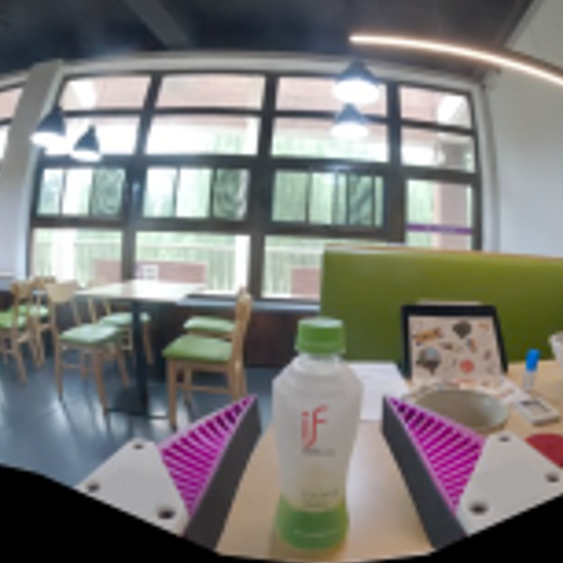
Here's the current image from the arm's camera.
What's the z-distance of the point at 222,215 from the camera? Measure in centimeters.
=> ~317.8 cm
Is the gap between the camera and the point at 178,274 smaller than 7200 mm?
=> yes
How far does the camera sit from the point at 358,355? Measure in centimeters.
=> ~124.9 cm
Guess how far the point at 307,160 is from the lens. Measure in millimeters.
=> ~3073 mm
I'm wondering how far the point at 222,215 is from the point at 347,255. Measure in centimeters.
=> ~217.6 cm
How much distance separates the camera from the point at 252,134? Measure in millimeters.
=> ~3114 mm
